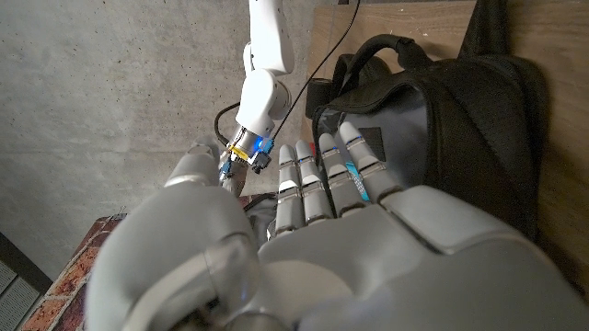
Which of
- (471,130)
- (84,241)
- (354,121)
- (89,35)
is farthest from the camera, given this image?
(84,241)

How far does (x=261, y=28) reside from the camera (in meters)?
0.35

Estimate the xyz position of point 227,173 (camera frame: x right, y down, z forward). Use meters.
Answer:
(-0.118, 0.004, 0.387)

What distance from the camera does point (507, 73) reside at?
0.17m

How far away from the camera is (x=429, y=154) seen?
0.460ft

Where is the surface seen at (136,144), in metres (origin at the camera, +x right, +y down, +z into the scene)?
(-0.695, -0.108, 0.929)

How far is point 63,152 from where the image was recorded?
89.3 centimetres

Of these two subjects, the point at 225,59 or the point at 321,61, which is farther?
the point at 225,59

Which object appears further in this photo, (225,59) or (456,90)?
(225,59)

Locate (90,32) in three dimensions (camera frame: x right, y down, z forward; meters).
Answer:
(-0.679, -0.432, 0.698)

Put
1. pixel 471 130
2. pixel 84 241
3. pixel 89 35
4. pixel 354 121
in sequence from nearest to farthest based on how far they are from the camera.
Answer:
pixel 471 130
pixel 354 121
pixel 89 35
pixel 84 241

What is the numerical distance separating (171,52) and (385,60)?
0.77 m

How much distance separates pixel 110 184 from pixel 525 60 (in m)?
1.38

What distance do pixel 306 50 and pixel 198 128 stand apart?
57.1 centimetres

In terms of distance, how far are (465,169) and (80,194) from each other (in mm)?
1449

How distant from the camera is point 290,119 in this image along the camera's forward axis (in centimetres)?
96.9

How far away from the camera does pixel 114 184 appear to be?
39.90 inches

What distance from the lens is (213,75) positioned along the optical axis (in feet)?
2.73

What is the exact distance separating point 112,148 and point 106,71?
0.31 m

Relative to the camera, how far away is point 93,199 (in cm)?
103.6

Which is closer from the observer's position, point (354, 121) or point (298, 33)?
point (354, 121)

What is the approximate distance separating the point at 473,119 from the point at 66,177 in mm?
1427

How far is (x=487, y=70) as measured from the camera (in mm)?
172
